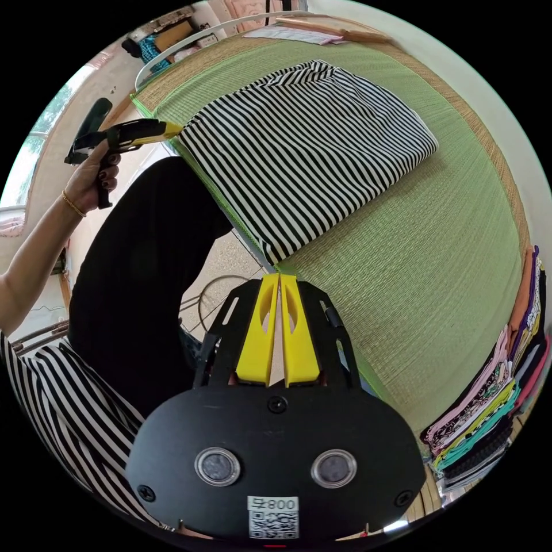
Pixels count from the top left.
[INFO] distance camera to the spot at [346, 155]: 0.210 metres
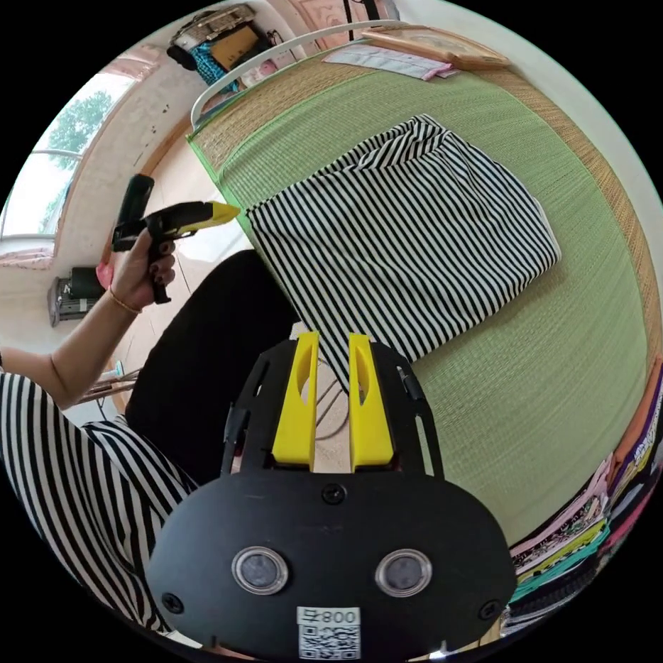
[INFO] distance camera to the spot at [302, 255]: 0.313 metres
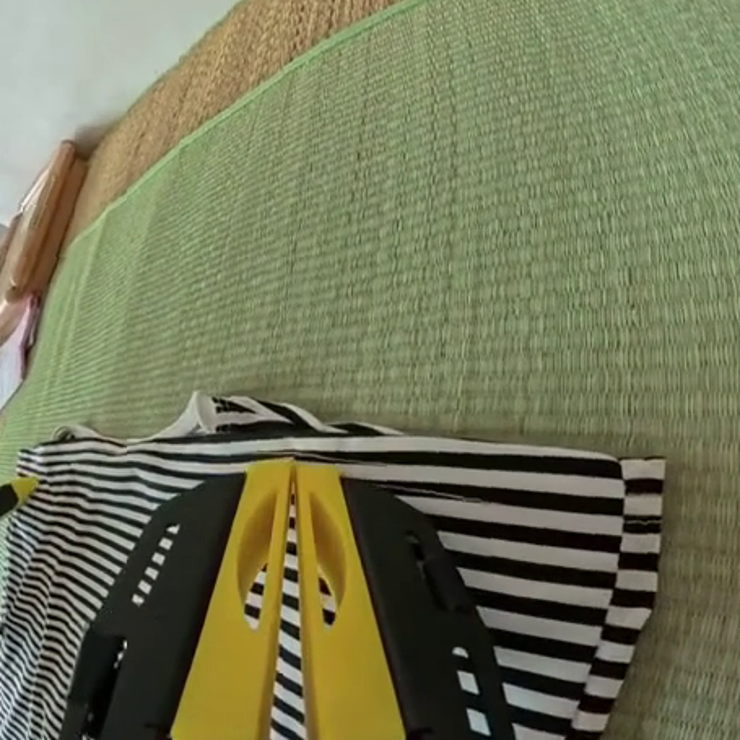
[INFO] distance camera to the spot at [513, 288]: 0.202 metres
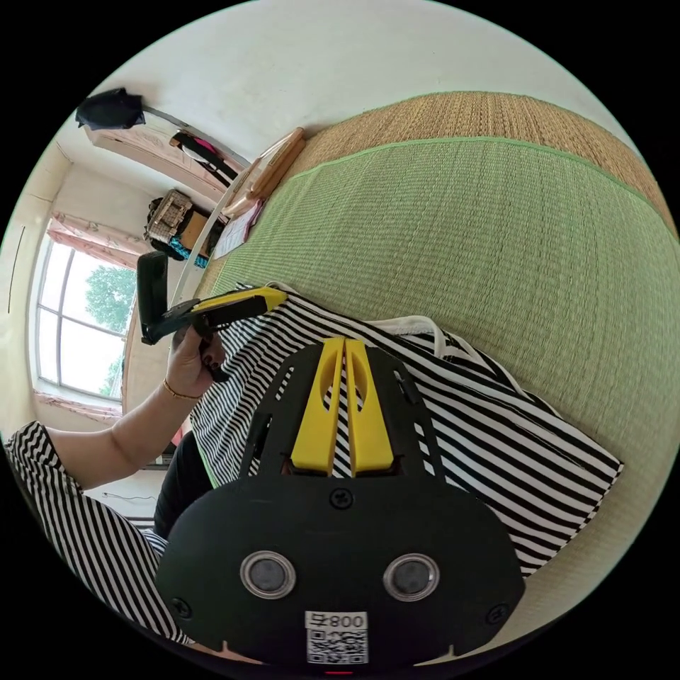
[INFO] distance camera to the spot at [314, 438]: 0.067 metres
